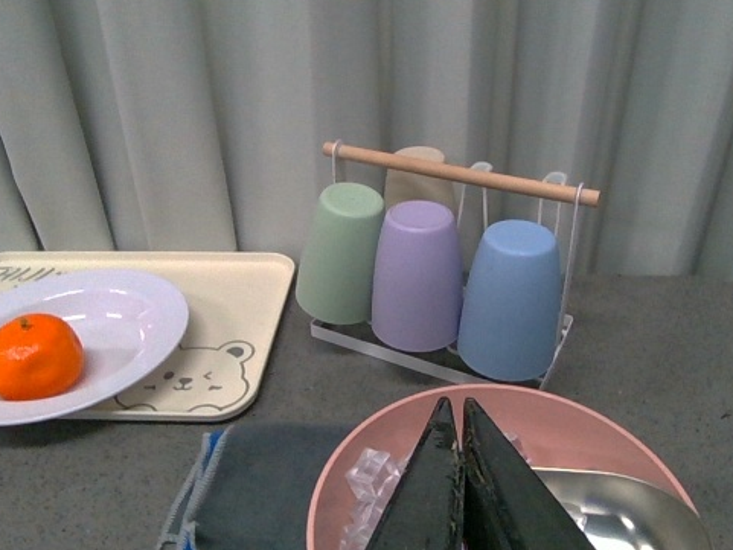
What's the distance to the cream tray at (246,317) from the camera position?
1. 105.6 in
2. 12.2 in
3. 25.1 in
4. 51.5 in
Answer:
3
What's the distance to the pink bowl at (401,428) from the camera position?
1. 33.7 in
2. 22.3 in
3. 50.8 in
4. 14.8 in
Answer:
4
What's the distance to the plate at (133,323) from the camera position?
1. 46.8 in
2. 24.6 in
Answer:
2
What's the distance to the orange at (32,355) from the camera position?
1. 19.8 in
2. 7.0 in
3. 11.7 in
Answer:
1
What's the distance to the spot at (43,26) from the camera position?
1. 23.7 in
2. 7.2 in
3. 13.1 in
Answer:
1
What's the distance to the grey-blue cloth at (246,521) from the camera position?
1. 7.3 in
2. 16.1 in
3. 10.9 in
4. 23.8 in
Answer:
2
